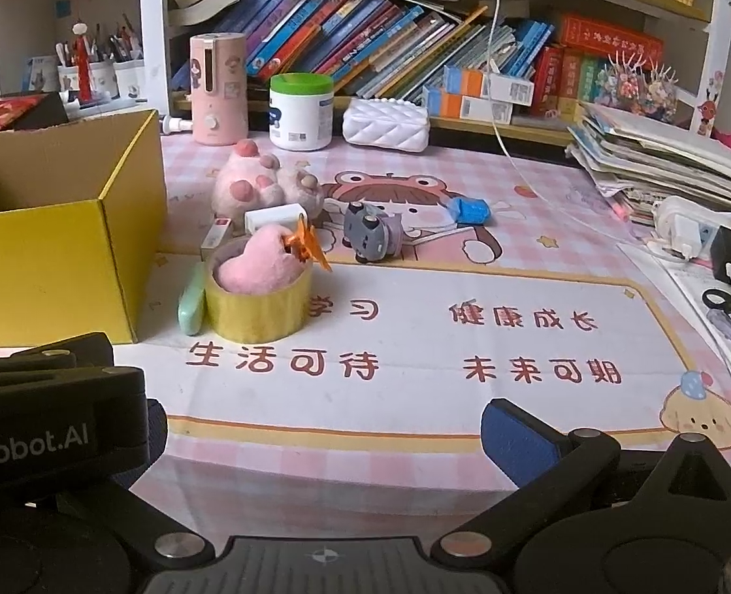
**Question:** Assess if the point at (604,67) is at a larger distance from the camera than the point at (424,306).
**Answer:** Yes

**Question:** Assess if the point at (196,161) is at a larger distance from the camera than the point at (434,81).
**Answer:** No

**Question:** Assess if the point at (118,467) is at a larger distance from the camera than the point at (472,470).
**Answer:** No

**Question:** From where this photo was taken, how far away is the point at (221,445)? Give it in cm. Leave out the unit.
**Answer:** 27.5

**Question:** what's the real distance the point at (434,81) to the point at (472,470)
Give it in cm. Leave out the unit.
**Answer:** 66.7

